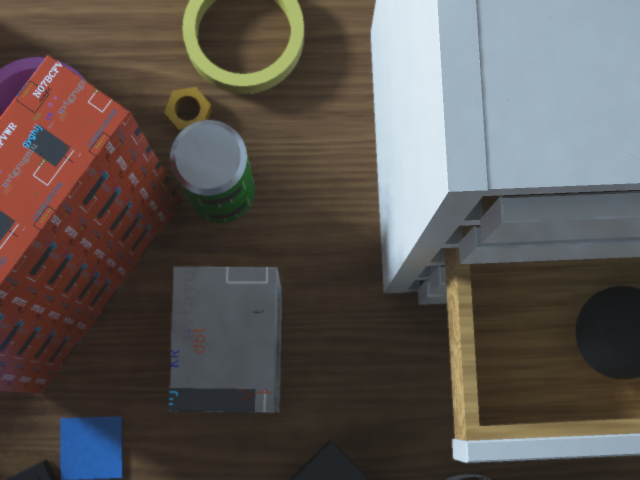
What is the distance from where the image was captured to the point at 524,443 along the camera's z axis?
70.7 cm

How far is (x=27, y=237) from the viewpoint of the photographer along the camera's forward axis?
68.4cm

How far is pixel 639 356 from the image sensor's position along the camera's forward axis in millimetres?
727

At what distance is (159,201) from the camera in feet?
2.983

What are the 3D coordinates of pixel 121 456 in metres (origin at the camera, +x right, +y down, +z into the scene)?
(-0.152, 0.166, 0.954)

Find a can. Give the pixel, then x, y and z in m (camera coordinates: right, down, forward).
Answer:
[213,170], at (-0.073, -0.048, 0.853)

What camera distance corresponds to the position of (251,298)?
0.825 meters

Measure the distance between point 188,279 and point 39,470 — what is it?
0.226 m

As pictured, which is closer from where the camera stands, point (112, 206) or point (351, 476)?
point (112, 206)

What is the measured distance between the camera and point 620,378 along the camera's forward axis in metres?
0.744

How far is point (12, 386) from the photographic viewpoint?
33.79 inches

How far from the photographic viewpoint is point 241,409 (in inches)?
32.09

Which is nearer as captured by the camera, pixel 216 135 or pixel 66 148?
pixel 66 148

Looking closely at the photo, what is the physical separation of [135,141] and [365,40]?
317 millimetres

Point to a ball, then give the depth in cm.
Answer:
[611,332], 72.8 cm

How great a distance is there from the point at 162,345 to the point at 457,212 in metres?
0.436

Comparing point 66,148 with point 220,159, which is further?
point 220,159

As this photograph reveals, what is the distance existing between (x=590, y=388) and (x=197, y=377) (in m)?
0.252

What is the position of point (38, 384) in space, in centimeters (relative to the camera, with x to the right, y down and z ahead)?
(-21.0, 10.8, 93.1)
